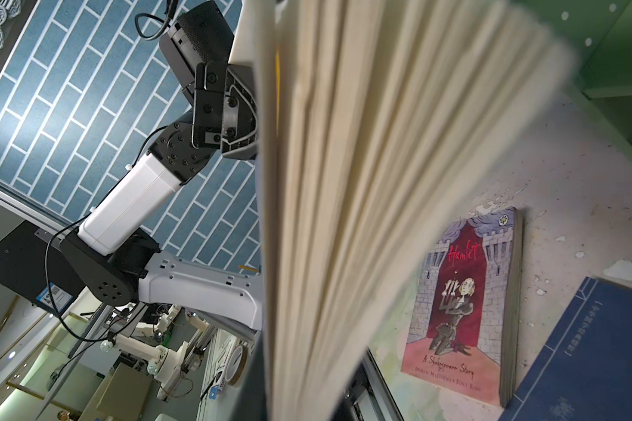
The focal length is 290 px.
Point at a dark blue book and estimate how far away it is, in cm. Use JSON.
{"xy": [611, 370], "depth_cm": 21.4}
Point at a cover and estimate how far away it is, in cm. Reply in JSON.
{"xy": [456, 330], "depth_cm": 33.0}
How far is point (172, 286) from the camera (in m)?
0.410
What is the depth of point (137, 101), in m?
0.681
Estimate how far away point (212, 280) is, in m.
0.424
